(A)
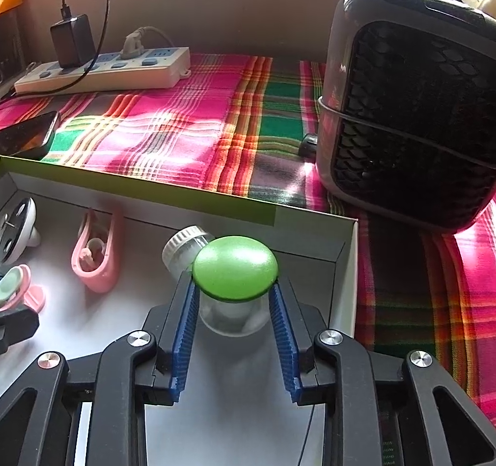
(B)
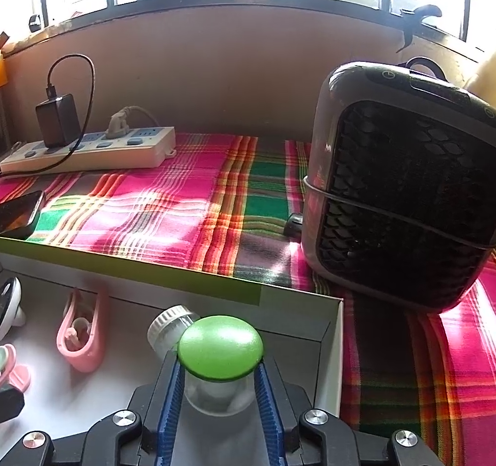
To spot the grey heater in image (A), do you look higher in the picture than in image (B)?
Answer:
yes
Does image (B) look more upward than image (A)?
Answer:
yes
